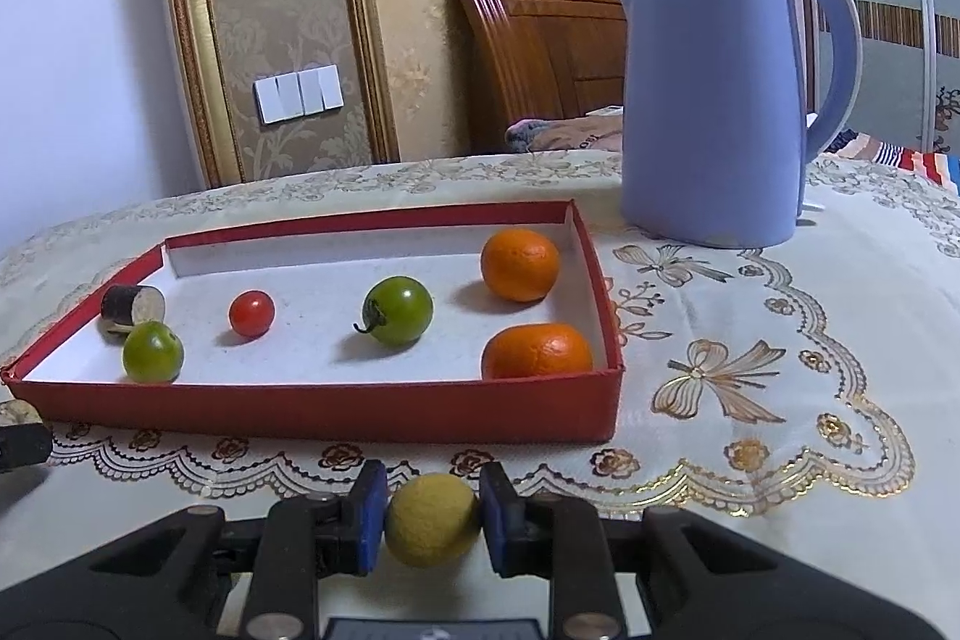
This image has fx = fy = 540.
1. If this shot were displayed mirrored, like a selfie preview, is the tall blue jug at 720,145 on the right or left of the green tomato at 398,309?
left
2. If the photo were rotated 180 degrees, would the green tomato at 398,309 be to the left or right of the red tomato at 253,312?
left
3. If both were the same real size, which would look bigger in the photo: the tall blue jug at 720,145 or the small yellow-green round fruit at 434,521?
the small yellow-green round fruit
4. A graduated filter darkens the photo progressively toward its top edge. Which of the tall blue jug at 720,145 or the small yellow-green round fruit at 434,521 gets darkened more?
the tall blue jug
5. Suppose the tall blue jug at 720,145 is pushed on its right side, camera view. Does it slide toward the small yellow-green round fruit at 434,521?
yes
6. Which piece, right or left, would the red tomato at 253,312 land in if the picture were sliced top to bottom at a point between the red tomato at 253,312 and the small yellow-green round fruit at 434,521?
left
